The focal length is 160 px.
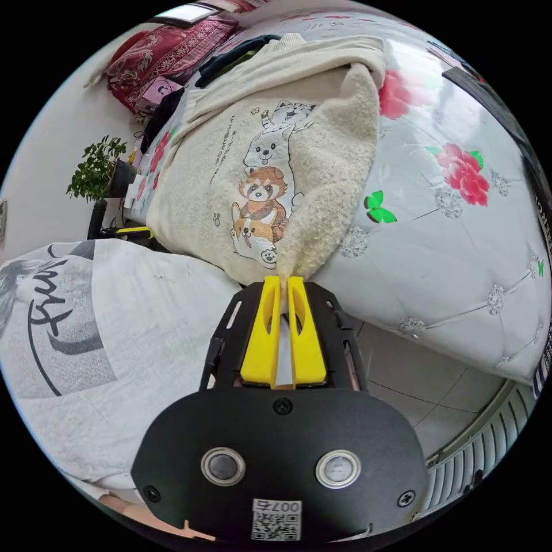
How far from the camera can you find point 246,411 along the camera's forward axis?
0.140 ft

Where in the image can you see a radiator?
(489, 460)

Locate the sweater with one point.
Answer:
(259, 167)
